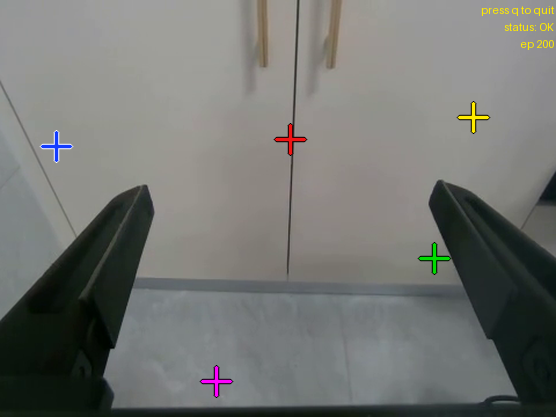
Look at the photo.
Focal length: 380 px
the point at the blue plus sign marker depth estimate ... 22 in
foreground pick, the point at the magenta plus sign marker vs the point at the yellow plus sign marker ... the point at the yellow plus sign marker
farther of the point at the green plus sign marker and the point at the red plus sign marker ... the point at the green plus sign marker
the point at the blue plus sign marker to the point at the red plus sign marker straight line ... 14 in
